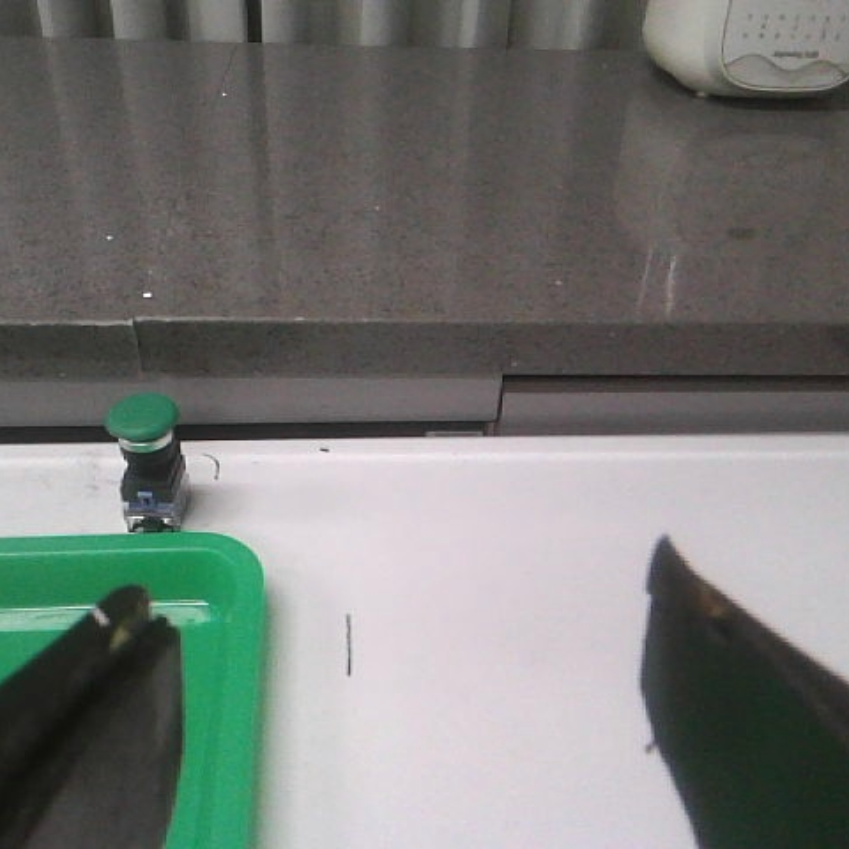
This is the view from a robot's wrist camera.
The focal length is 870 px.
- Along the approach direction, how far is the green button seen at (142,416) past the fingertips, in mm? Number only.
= 341
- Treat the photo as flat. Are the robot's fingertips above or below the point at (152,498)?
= below
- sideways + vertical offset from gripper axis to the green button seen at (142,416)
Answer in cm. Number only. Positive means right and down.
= [-13.8, 10.1]
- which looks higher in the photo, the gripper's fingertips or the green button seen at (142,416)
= the green button seen at (142,416)
